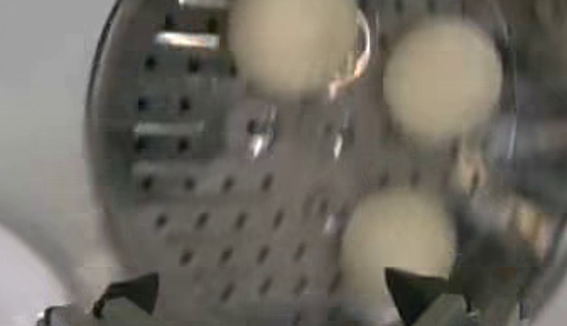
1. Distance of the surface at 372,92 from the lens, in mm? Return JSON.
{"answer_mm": 358}
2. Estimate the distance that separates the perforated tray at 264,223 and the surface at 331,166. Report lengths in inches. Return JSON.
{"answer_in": 2.2}
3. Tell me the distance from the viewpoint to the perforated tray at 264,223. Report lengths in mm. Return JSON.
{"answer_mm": 353}
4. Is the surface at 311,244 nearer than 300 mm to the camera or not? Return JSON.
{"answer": false}
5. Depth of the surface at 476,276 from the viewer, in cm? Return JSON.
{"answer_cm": 36.8}
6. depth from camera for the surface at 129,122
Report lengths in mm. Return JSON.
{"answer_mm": 310}
